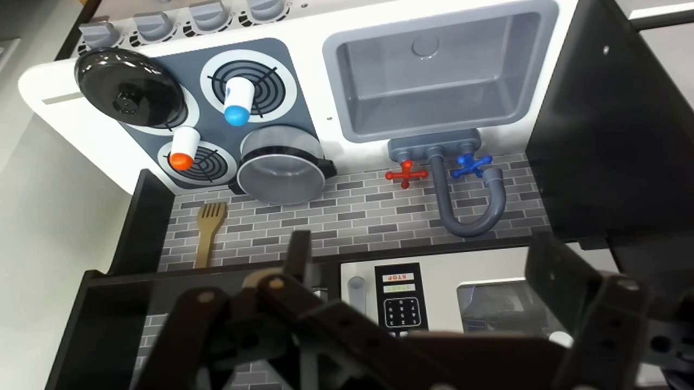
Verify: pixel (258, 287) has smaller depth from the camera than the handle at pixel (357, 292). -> Yes
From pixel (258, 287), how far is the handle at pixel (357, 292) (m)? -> My estimate is 0.285 meters.
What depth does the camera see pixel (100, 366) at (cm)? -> About 48.6 centimeters from the camera.
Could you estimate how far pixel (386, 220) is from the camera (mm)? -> About 589 millimeters from the camera.
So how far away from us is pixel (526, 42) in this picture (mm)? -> Depth: 482 millimeters.
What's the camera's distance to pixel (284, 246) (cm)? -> I'd say 59.8 centimeters.
